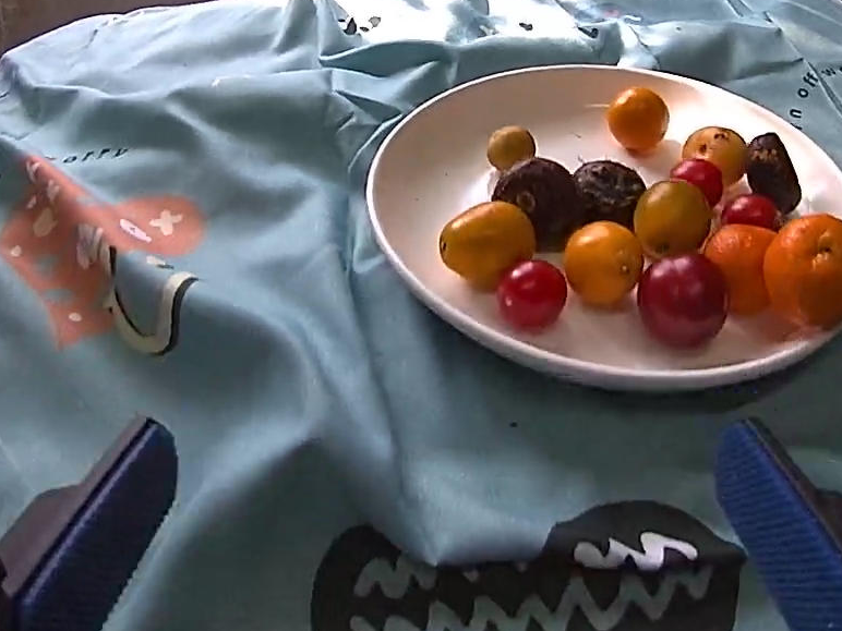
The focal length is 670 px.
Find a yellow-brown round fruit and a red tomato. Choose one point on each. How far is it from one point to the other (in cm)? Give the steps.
Yellow-brown round fruit: at (482, 240), depth ~ 28.8 cm
Red tomato: at (530, 293), depth ~ 27.2 cm
Offset across the image ~ 2.9 cm
Depth offset = 28.8 - 27.2 = 1.6 cm
Straight-line distance = sqrt(offset across the image**2 + depth offset**2) = sqrt(2.9**2 + 1.6**2) = 3.3 cm
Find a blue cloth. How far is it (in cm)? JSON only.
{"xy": [367, 500], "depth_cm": 20.7}
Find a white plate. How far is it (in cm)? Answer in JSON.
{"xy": [428, 171], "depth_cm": 36.2}
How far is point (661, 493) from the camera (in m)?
0.22
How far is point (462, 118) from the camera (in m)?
0.39
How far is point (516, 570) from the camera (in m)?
0.21
